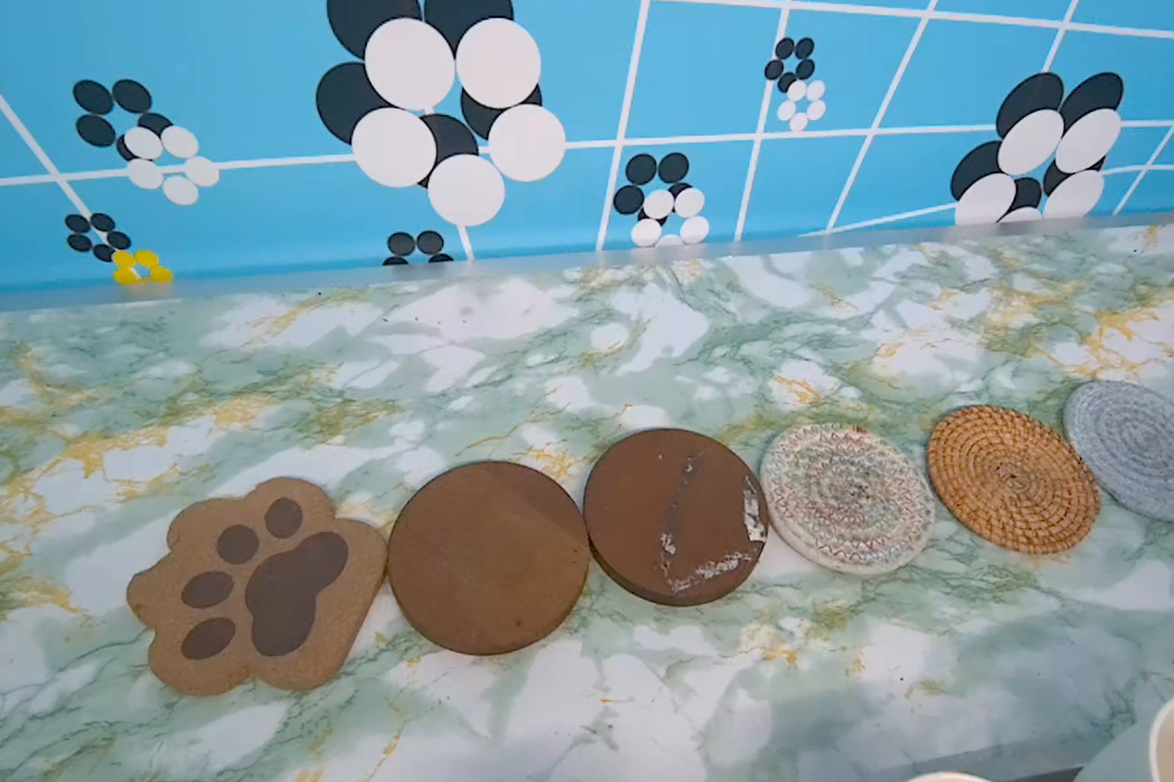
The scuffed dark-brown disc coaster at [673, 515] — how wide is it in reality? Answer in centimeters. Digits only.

11

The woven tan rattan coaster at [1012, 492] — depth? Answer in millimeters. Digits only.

474

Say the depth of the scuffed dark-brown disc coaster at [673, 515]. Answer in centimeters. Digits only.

44

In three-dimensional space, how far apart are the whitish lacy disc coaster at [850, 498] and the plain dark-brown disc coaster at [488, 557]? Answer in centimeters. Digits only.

22

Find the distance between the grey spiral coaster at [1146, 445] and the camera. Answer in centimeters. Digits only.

51

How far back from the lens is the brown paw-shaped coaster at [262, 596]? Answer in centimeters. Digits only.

39

